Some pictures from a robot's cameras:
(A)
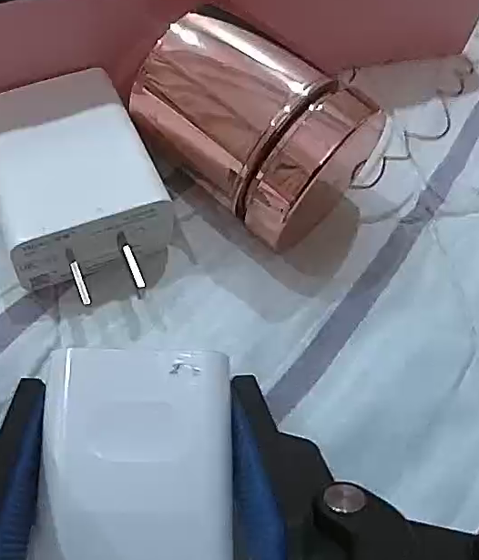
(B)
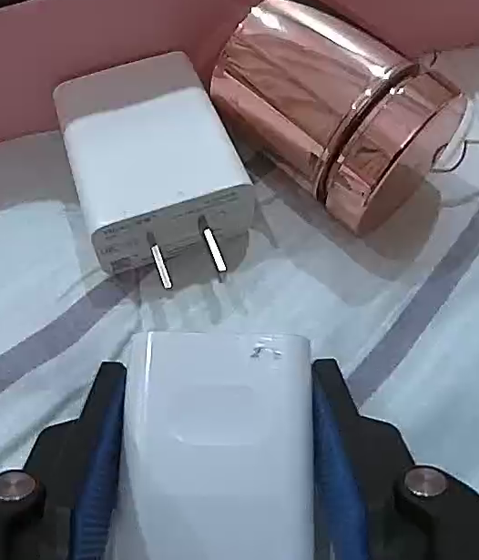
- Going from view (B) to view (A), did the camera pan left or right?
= right
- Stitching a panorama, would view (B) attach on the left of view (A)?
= yes
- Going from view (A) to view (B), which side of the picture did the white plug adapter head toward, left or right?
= right
